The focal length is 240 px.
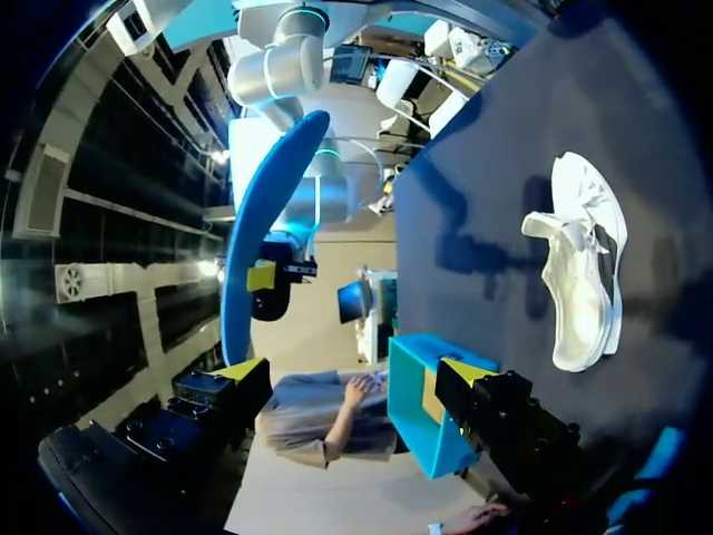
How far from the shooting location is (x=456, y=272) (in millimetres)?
600

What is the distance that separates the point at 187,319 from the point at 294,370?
3.166 metres

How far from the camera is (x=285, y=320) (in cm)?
244.8

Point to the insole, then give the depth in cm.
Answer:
(262, 223), 18.5 cm

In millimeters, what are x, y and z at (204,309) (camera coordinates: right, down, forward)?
(-3476, 840, 4637)

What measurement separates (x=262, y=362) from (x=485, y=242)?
519mm

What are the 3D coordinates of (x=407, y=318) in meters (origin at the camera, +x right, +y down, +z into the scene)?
(0.219, 0.187, 0.951)

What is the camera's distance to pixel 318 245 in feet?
7.768

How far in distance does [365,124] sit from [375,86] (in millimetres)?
499

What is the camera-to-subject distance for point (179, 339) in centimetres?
370.2

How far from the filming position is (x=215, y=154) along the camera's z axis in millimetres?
4466

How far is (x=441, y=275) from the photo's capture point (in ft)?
2.224

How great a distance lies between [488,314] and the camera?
0.466 m

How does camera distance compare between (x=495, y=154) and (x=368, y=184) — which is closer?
(x=495, y=154)

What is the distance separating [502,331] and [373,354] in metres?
1.527

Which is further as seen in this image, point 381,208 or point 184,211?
point 184,211

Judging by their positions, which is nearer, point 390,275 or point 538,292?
point 538,292

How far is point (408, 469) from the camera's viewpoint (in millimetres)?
1483
